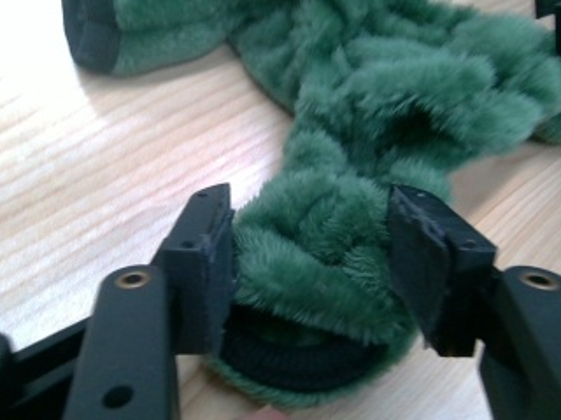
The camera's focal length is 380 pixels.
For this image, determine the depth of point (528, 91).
Around 137 mm.
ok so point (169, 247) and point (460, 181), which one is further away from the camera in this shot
Point (460, 181).
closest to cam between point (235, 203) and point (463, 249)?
Point (463, 249).
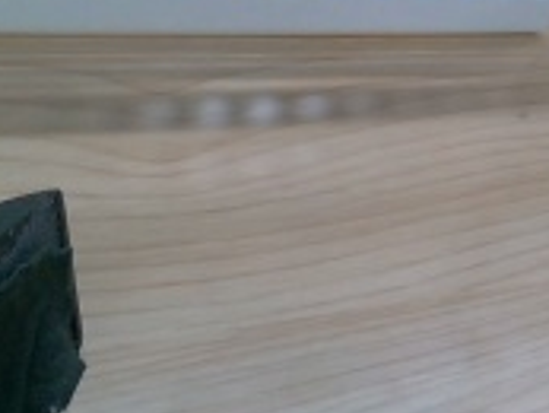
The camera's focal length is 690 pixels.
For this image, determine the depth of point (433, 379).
Around 143 mm.
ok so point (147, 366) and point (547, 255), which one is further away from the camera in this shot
Point (547, 255).
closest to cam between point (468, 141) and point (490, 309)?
Point (490, 309).
